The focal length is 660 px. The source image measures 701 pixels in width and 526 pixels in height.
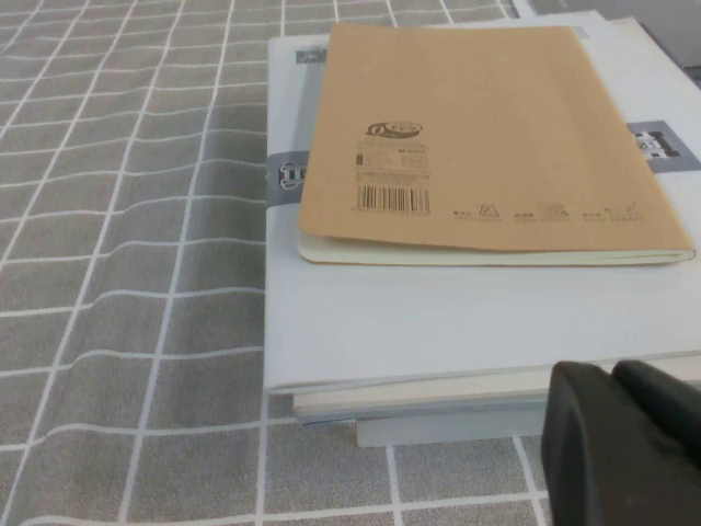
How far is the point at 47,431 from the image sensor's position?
0.909ft

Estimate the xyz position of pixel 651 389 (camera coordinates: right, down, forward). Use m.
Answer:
(0.046, 0.018, 0.100)

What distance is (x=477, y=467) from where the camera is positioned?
25.1cm

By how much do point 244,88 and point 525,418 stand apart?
35.0cm

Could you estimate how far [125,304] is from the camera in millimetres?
326

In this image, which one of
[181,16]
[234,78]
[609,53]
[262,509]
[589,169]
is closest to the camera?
[262,509]

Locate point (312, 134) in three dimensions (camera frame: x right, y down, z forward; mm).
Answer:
(-15, -69, 332)

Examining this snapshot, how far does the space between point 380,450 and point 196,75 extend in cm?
37.6

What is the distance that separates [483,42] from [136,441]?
28.3cm

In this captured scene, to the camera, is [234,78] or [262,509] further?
[234,78]

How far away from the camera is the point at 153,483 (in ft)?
0.827

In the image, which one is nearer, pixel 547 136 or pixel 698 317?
pixel 698 317

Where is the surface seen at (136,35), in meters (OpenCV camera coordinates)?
(-0.187, -0.214, 0.604)

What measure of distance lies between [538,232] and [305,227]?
89 mm

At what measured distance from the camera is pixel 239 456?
259mm

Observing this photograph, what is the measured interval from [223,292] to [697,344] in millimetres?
207

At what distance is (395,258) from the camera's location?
254 mm

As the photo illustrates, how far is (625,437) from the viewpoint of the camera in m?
0.087

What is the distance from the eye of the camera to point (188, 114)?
0.477 metres

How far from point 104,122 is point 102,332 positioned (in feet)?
0.733

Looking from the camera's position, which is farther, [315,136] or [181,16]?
[181,16]

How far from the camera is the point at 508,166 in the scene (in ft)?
0.942

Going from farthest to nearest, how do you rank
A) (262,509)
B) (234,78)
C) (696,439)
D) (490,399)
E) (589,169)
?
(234,78)
(589,169)
(262,509)
(490,399)
(696,439)
